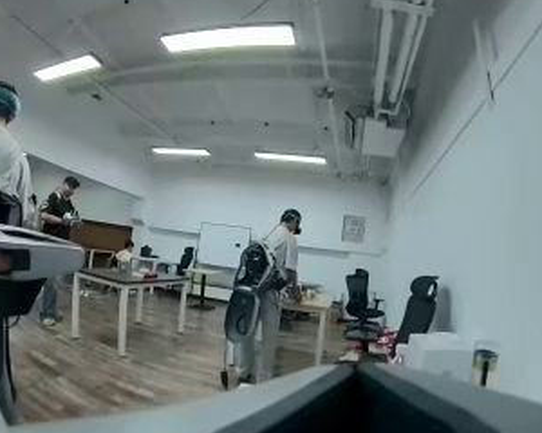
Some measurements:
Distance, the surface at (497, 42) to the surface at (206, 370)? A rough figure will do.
approx 3.3 m
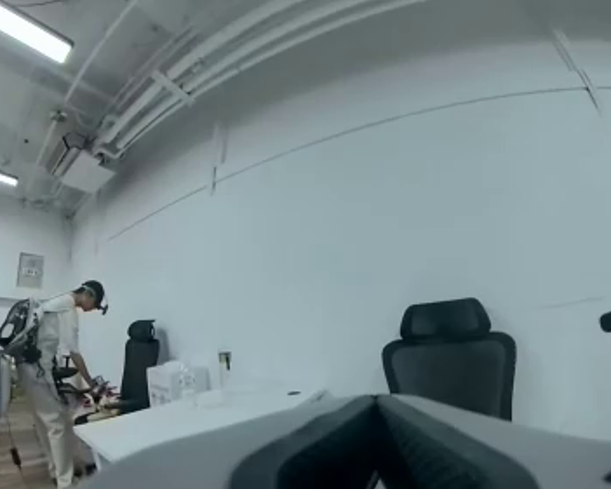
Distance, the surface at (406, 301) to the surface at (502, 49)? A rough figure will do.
approx 1.5 m
